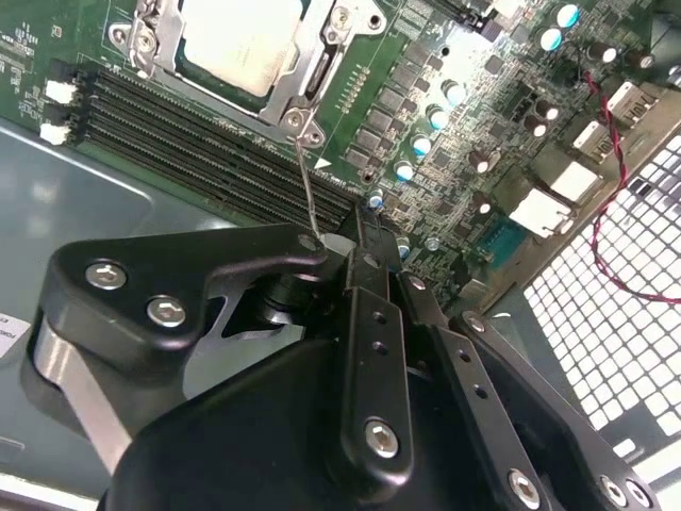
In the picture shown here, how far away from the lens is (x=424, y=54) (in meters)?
0.175

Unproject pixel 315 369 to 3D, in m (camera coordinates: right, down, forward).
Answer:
(-0.004, 0.022, 0.080)

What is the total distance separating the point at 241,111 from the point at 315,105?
3.5 cm

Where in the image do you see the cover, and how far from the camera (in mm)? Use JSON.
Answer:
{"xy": [308, 81], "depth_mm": 182}

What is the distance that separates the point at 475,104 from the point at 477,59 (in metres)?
0.019

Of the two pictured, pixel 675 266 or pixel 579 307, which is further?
pixel 579 307

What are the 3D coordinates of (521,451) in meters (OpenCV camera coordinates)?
(0.031, 0.034, 0.072)

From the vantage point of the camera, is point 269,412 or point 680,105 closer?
point 269,412

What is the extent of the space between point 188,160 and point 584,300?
18.7cm

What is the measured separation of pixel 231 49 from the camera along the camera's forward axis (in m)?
0.174

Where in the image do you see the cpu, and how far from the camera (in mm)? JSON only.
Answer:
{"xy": [239, 38], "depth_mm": 172}

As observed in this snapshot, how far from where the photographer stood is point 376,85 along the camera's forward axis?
18.7cm

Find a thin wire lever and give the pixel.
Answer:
[305,181]

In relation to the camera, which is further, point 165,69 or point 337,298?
point 165,69

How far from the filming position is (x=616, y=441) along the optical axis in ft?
0.429

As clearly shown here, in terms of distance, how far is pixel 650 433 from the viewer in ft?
0.401

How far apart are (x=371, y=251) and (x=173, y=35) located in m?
0.127

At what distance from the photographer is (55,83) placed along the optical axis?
6.93 inches

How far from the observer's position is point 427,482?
66 millimetres

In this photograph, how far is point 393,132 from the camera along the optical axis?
0.647 feet
